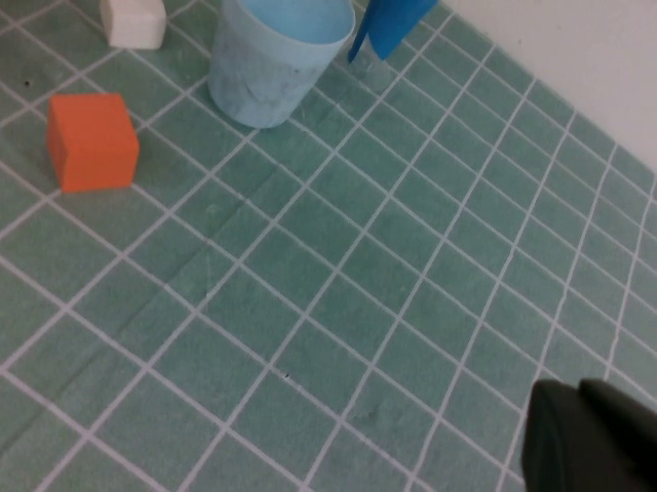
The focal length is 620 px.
light blue cup (x, y) = [274, 56]
the spot at pixel [381, 271] camera depth = 0.395 meters
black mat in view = nope
